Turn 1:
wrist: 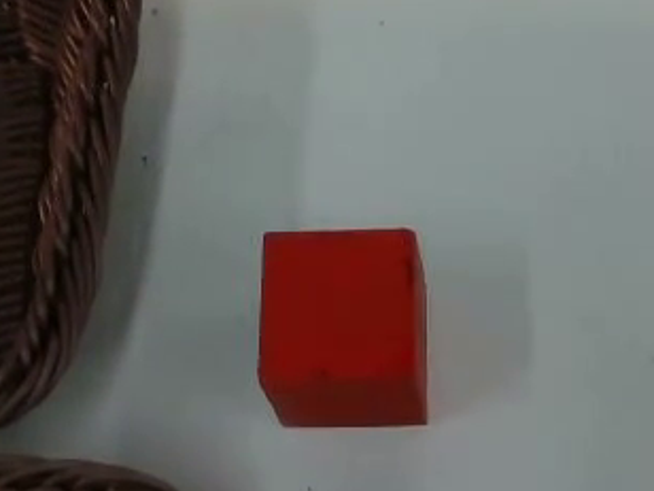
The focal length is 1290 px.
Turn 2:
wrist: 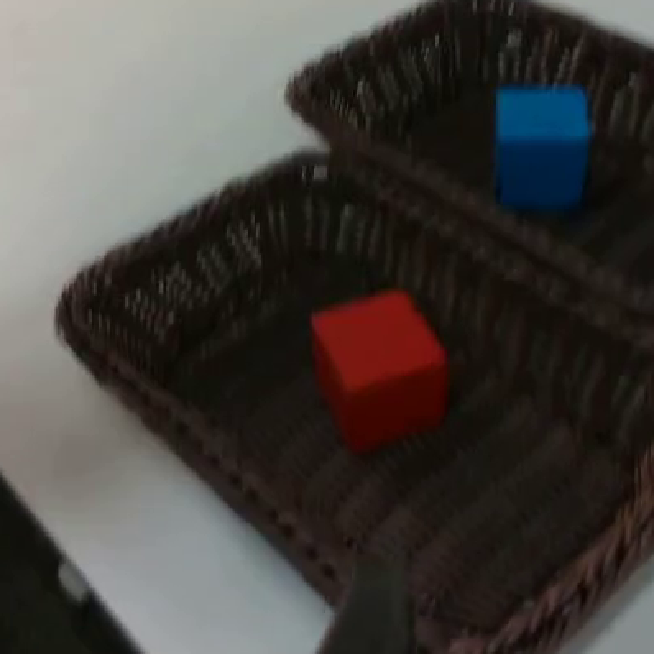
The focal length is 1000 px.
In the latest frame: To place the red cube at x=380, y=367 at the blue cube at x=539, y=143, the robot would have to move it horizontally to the right in the image.
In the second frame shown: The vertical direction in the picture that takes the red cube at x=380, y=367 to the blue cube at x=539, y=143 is up.
